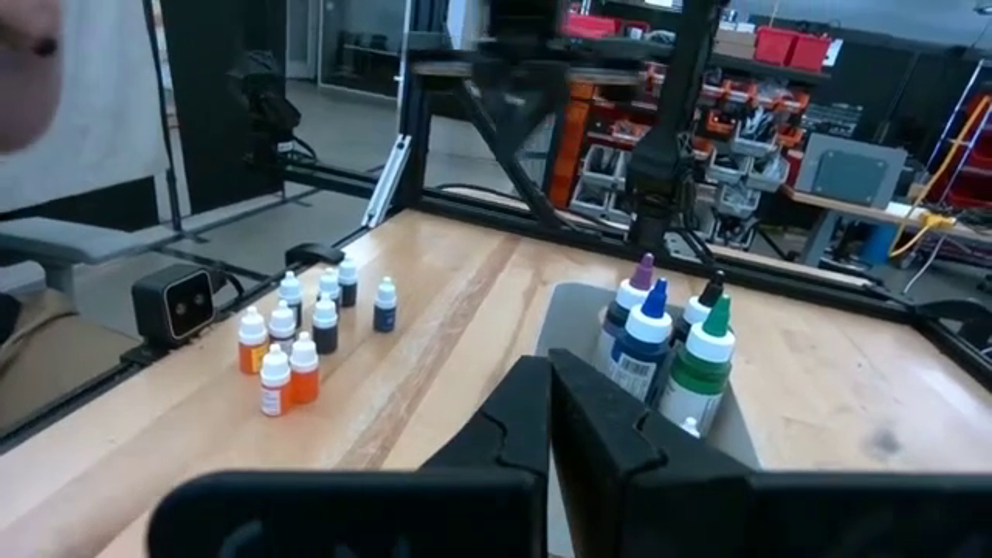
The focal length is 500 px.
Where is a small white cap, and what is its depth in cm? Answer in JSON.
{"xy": [273, 374], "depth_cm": 31.4}
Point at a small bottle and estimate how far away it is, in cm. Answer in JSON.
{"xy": [253, 335], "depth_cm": 34.7}
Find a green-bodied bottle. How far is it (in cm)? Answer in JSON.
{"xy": [701, 366], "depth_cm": 31.1}
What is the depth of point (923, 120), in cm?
334.8
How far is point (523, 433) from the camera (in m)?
0.07
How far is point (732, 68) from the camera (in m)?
1.99
